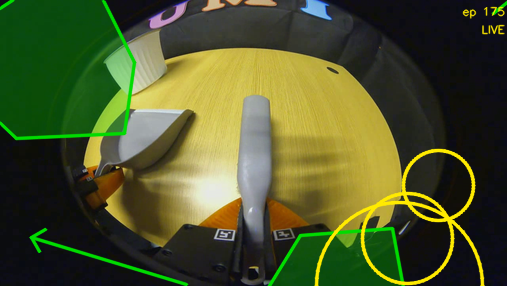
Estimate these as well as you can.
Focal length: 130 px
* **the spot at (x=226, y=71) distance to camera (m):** 0.31
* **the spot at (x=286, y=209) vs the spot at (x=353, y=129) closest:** spot at (x=286, y=209)
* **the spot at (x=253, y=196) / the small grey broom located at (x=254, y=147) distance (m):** 0.05
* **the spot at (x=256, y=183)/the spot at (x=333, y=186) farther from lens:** spot at (x=333, y=186)
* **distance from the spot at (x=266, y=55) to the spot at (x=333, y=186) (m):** 0.54
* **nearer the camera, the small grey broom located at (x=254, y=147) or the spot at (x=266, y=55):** small grey broom located at (x=254, y=147)
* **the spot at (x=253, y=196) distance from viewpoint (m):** 0.10
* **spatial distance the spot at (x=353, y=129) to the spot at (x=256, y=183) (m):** 0.29
